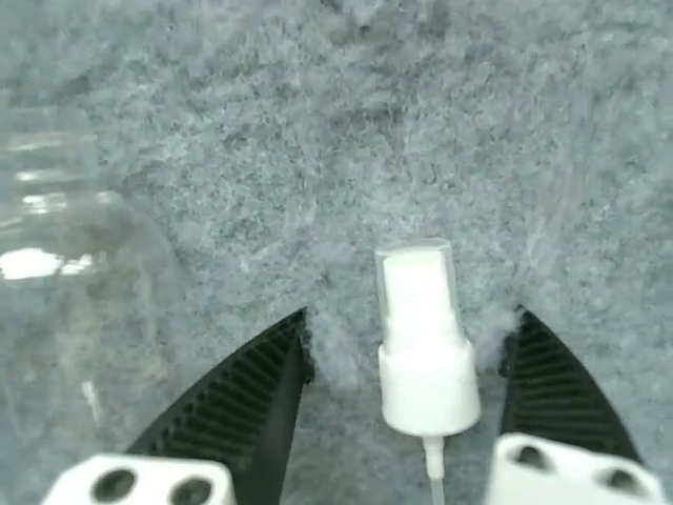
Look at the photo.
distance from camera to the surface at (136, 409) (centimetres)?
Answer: Estimated at 12.5 centimetres.
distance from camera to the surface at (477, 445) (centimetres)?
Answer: Estimated at 12.7 centimetres.
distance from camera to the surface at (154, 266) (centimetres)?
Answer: Estimated at 11.7 centimetres.
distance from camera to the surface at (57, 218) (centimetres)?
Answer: Estimated at 11.5 centimetres.
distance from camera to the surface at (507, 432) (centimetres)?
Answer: Estimated at 8.0 centimetres.
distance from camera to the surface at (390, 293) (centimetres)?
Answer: Estimated at 10.8 centimetres.
